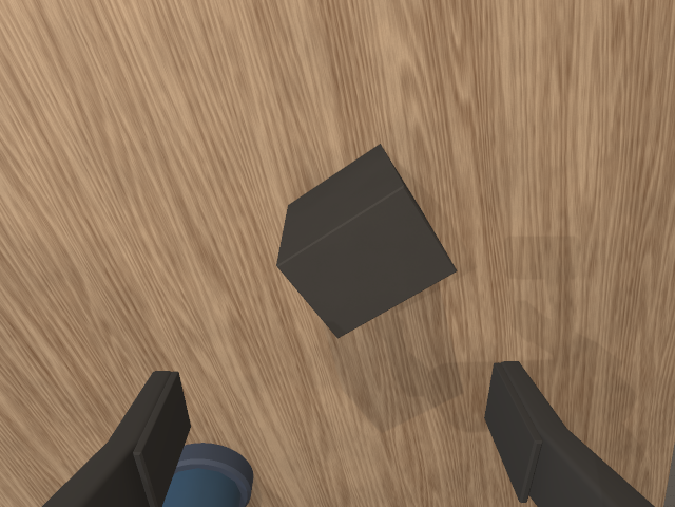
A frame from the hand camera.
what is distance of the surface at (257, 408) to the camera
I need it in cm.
38.4cm

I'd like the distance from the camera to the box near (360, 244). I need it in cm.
21.5cm

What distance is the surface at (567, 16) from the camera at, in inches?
10.0in

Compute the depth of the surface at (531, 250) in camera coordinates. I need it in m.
0.323m

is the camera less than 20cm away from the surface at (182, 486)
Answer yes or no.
no

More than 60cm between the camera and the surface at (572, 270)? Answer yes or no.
no

